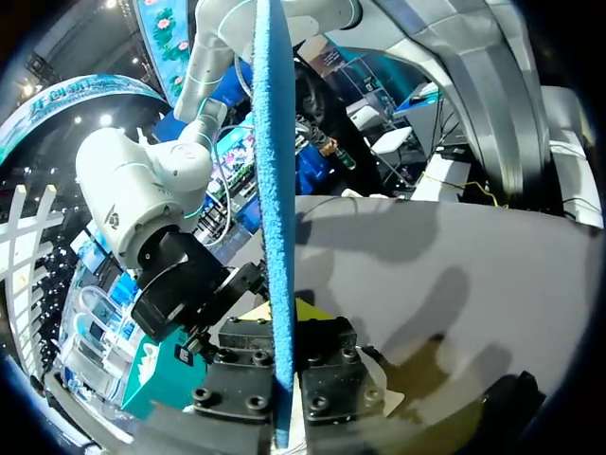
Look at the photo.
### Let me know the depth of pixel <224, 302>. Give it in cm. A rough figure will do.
17 cm

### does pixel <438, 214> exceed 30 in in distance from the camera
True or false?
false

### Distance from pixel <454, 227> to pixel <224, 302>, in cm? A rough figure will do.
32 cm

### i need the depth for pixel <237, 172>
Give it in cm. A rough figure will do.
225 cm

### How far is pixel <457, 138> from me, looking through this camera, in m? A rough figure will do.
0.62 m

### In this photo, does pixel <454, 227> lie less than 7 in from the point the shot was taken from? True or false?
false

